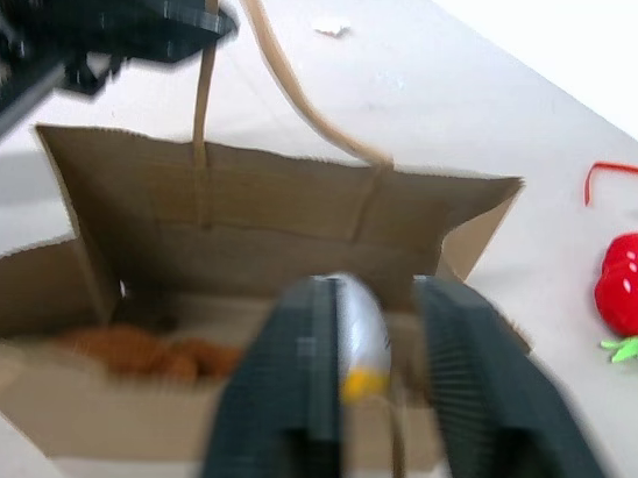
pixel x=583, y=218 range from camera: 15.5 in
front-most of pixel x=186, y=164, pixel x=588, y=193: Pixel x=186, y=164
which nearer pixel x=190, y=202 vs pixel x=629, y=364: Pixel x=190, y=202
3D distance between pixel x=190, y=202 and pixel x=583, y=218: 13.3 in
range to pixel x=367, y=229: 9.5 in
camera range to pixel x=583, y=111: 21.6 in
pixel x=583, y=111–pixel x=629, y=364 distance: 14.5 in
